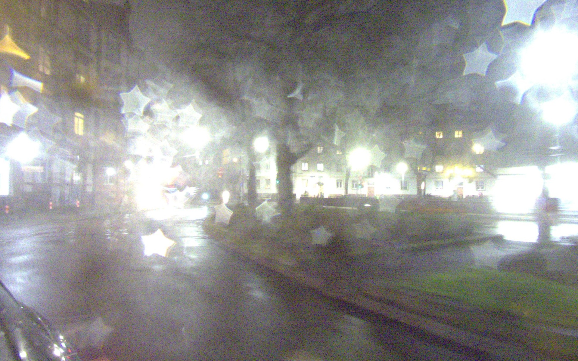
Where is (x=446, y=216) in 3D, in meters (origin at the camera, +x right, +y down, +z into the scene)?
(4.55, 1.02, 8.44)

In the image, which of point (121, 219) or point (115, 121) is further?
point (115, 121)

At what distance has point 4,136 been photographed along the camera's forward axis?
1663 centimetres

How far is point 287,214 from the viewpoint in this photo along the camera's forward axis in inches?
429

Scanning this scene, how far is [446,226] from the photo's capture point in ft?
26.2

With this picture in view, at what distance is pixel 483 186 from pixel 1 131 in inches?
2417

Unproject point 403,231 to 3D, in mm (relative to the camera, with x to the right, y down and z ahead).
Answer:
(2947, 1245, 7428)

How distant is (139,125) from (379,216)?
28.8 meters

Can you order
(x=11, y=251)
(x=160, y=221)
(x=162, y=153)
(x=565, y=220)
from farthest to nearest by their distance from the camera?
(x=162, y=153), (x=160, y=221), (x=565, y=220), (x=11, y=251)

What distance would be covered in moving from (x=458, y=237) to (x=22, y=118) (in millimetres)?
24066

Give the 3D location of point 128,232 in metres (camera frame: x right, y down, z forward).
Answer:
(-5.64, 1.85, 10.86)

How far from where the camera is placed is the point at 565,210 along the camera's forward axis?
374 inches

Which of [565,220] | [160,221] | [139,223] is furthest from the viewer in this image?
[160,221]

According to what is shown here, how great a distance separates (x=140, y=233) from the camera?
10634 mm

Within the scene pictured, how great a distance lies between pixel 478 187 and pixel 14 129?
198ft

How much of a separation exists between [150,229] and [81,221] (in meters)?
5.92

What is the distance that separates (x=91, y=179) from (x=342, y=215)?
23990mm

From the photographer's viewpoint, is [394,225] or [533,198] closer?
[394,225]

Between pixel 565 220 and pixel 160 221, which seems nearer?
pixel 565 220

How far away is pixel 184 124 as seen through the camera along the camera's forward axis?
14756 mm

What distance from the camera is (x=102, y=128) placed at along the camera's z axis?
2622 centimetres

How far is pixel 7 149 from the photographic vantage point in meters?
17.7

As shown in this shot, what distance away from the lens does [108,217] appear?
16477mm
